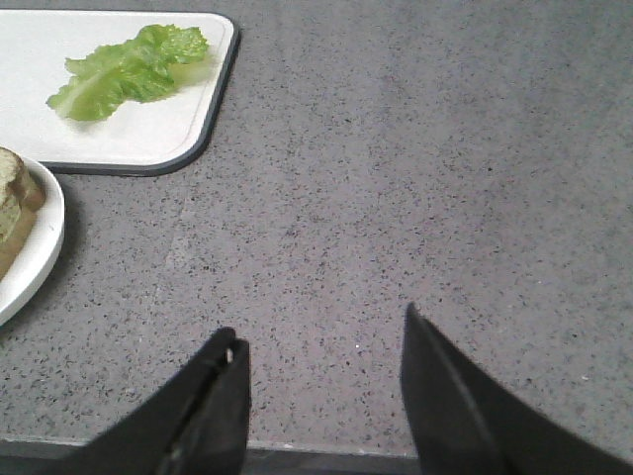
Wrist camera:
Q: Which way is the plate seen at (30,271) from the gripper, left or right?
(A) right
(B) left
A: B
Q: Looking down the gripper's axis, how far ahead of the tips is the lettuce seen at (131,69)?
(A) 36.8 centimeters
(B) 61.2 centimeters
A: A
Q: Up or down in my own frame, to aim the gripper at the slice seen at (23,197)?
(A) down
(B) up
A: A
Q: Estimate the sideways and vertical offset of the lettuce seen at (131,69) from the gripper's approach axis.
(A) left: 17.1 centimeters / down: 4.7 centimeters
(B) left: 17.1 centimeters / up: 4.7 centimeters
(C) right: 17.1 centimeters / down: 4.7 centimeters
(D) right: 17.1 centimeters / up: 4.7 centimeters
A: B
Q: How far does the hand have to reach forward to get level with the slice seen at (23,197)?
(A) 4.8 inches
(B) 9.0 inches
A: B
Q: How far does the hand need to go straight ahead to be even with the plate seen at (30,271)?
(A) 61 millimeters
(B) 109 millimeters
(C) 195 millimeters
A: C
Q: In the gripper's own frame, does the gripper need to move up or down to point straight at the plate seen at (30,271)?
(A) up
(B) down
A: B
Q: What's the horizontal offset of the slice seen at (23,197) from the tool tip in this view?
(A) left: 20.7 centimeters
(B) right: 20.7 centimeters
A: A
